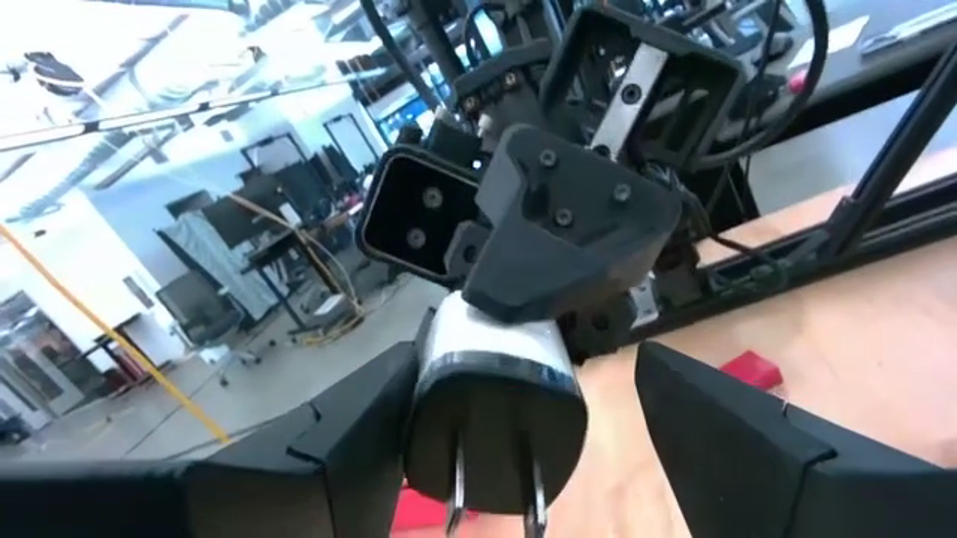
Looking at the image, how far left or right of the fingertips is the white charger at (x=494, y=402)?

0.8 centimetres to the left

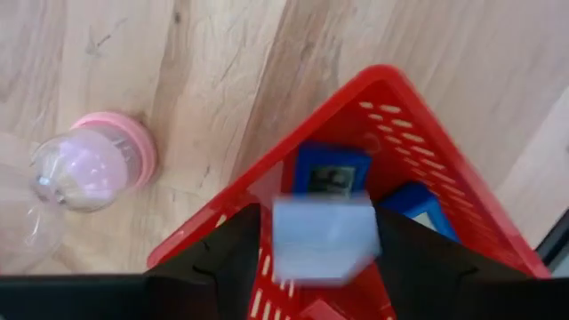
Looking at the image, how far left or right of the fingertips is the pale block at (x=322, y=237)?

0.1 centimetres to the right

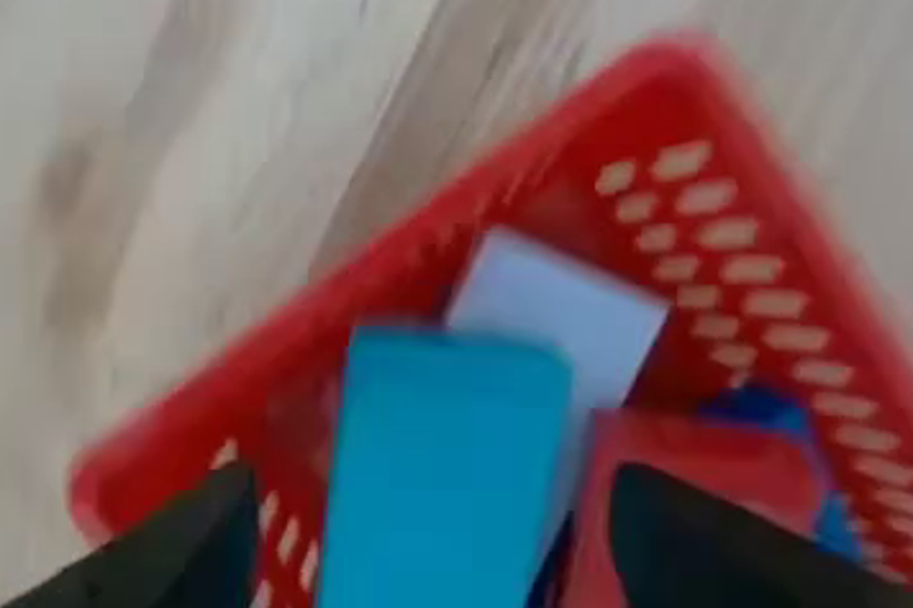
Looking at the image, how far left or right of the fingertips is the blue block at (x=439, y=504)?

0.3 centimetres to the right

